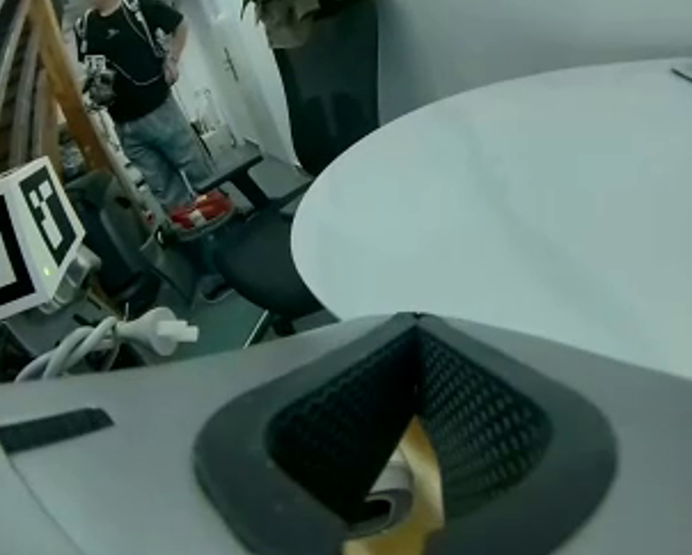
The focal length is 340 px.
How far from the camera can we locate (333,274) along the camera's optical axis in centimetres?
27.6

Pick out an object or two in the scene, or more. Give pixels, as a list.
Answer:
- person (127, 65)

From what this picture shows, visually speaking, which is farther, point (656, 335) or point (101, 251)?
point (101, 251)

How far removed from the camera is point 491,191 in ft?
0.909

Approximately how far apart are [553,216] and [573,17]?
0.501 meters

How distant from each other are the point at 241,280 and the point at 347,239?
701mm

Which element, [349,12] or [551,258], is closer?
[551,258]

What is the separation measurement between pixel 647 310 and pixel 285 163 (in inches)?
121.60

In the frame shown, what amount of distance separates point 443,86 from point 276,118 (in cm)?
185.4

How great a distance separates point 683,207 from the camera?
0.169 meters

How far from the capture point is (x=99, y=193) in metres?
1.679

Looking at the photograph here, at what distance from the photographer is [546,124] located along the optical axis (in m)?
0.324

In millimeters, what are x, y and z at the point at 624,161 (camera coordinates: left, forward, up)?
(-235, 226, 83)

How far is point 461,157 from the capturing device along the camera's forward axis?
0.344 metres

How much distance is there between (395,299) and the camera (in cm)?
23.2

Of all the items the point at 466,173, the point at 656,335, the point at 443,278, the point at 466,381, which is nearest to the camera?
the point at 466,381

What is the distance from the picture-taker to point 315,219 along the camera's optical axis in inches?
14.03

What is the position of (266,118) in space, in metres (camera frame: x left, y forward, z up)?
(0.669, 2.579, 1.212)
